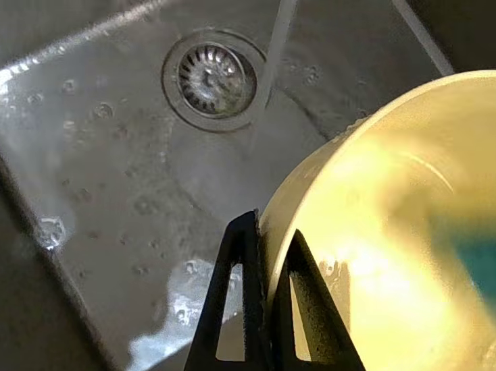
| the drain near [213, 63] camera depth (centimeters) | 46 |
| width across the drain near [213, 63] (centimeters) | 10 |
